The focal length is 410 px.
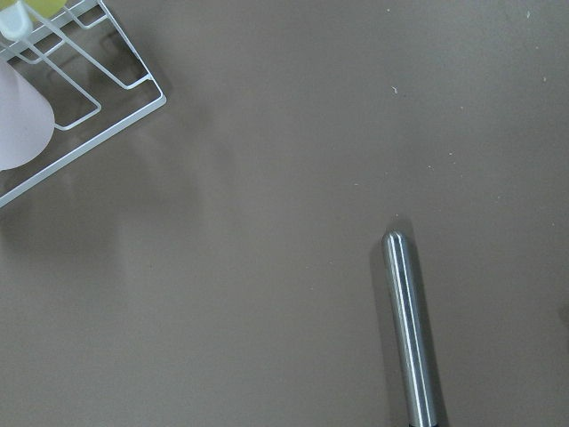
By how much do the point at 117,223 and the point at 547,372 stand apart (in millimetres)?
431

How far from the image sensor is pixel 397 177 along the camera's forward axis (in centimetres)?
40.8

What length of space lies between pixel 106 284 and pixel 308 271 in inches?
7.58

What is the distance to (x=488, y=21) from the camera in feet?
1.405

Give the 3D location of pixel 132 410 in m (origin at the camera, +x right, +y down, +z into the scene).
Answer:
(-0.140, 0.179, 0.379)

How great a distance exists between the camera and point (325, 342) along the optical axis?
0.388 meters

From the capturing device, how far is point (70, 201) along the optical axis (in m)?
0.403

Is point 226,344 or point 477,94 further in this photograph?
point 477,94

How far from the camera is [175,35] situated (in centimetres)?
42.5

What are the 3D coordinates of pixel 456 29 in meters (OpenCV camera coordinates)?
(0.177, -0.192, 0.427)

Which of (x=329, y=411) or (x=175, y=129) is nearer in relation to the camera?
(x=329, y=411)

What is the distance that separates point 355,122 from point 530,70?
18.9 centimetres

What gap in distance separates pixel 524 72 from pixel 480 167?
0.368ft

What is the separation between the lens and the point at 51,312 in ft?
1.278

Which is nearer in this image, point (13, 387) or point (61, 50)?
point (13, 387)

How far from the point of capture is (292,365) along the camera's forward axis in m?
0.385

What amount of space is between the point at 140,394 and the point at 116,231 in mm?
153

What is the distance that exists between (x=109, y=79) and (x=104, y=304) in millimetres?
223

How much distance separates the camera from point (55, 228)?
15.73 inches

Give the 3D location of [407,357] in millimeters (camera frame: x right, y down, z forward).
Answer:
(111, 128, 373)

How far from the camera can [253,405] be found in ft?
1.249
